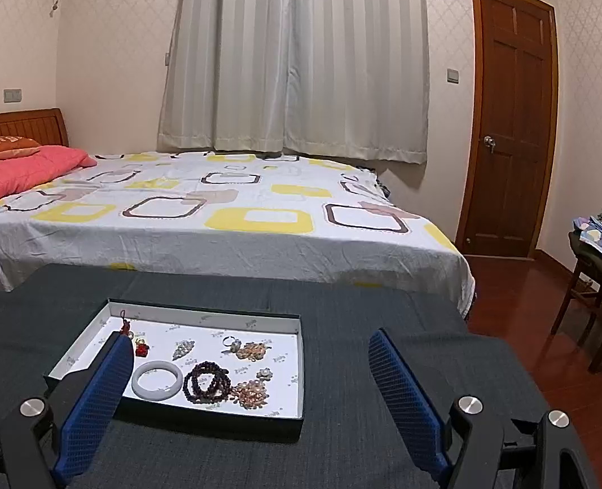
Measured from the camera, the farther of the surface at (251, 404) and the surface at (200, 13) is the surface at (200, 13).
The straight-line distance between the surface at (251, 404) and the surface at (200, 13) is 7.2 ft.
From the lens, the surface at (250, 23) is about 5.8 ft away.
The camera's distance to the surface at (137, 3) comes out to 5.7 ft.
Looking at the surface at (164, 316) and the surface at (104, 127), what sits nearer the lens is the surface at (164, 316).
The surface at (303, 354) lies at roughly 1.5 ft from the camera.
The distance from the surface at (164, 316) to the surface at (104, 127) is 6.9 ft.
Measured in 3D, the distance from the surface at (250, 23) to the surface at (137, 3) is 2.8 ft.
